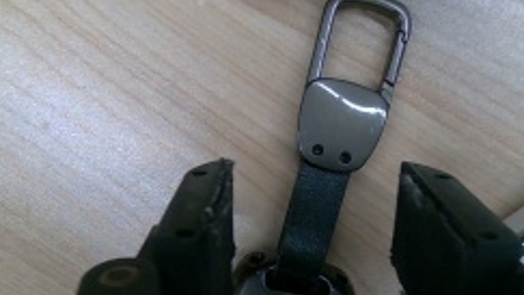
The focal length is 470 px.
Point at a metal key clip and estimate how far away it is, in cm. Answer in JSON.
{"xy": [343, 108], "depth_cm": 9.4}
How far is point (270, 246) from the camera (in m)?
0.126
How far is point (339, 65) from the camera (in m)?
0.117
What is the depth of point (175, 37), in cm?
11.8
